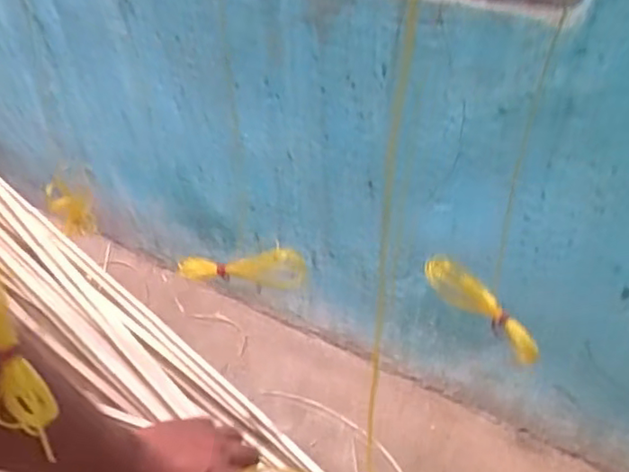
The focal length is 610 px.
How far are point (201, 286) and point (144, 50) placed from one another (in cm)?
44.7

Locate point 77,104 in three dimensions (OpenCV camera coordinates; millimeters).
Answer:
(-380, -211, 1010)

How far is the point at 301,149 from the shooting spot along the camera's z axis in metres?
0.811

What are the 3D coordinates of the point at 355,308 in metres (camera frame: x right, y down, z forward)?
(0.063, 0.111, 0.934)

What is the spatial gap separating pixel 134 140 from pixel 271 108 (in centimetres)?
30.4

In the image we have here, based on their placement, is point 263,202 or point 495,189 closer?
point 495,189

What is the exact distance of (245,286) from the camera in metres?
1.061

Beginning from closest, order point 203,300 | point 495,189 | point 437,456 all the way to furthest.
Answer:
point 495,189, point 437,456, point 203,300

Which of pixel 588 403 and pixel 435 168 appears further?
pixel 588 403

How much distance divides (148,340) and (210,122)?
310mm

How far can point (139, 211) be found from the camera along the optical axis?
111.3 cm

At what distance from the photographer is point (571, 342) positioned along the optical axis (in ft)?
2.479

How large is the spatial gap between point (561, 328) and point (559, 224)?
0.540 feet

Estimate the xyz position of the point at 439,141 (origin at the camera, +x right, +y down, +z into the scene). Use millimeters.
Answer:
(141, -106, 685)

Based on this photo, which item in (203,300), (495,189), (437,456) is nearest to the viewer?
(495,189)

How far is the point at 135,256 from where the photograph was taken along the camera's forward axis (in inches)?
46.26

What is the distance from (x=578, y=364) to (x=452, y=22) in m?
0.457

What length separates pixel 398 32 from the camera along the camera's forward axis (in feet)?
2.068

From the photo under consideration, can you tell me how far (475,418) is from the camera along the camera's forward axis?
0.921m

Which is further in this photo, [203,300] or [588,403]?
[203,300]

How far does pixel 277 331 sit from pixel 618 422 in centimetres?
54.1

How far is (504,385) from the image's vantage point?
33.93 inches

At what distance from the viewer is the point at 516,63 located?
58.9cm
